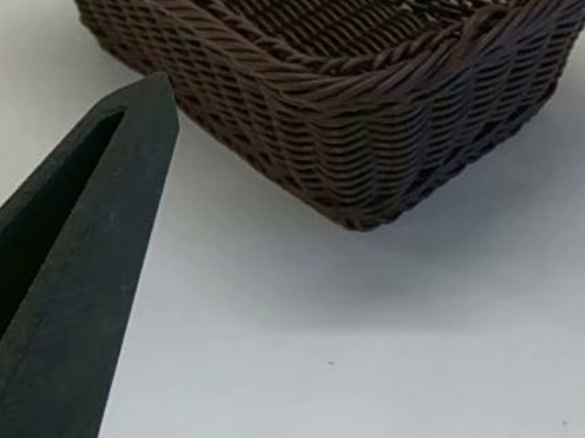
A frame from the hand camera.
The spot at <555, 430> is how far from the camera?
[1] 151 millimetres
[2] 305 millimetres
[2]
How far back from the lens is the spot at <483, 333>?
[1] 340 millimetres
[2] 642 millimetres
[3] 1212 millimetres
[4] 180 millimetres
[1]
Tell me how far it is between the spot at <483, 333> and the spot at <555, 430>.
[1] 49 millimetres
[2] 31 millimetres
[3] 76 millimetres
[1]
